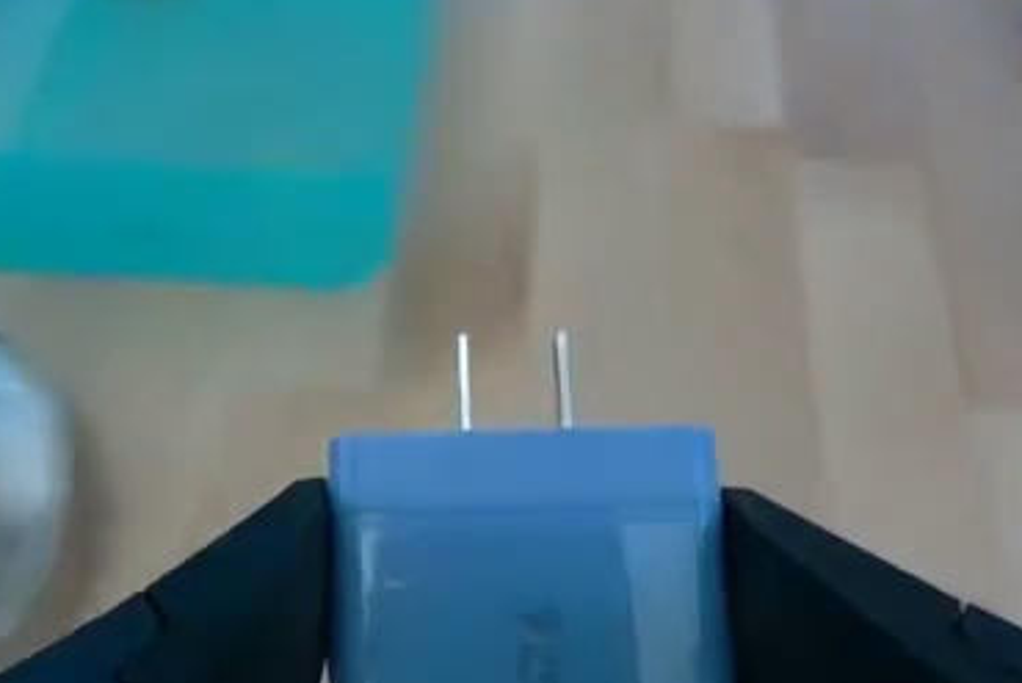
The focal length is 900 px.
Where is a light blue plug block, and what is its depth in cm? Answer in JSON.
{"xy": [528, 637], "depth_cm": 9.4}
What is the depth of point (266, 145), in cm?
35.1
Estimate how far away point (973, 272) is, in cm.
30.5
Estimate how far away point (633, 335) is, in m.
0.300
